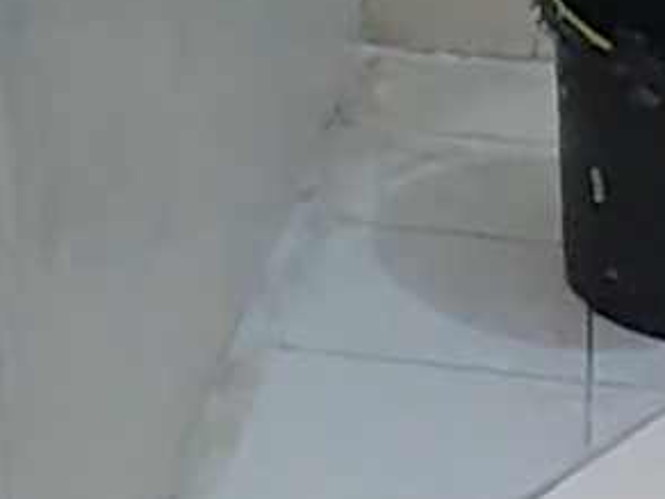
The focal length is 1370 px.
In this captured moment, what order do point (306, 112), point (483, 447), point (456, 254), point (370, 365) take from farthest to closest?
point (306, 112)
point (456, 254)
point (370, 365)
point (483, 447)

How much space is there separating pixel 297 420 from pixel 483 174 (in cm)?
44.9

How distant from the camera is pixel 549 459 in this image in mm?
878

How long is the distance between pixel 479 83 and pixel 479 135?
0.347 ft

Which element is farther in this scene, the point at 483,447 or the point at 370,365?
the point at 370,365

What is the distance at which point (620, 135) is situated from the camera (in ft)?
2.998

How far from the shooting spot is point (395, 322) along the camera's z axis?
1.015m

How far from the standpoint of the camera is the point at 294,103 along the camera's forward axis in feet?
3.974

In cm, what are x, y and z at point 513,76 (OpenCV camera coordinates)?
(18.8, -18.0, 142.4)

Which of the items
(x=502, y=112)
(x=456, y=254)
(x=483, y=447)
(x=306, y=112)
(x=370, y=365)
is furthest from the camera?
(x=502, y=112)

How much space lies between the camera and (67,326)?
121.4 cm

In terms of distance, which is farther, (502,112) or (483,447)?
(502,112)

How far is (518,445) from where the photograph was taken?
0.888m

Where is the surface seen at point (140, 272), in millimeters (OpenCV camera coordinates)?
(-166, 20, 1196)

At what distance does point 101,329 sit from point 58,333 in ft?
0.142

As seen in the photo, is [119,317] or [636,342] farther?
[119,317]

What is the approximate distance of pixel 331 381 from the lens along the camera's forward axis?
0.952m

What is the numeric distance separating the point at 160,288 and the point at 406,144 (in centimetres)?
27.5

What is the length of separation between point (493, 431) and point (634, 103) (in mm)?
235

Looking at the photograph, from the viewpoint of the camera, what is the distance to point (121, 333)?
1.259 m

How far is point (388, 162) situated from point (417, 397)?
385 millimetres

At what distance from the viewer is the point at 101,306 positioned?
1219 millimetres

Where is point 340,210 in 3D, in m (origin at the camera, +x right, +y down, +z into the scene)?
(0.007, -0.033, 1.187)
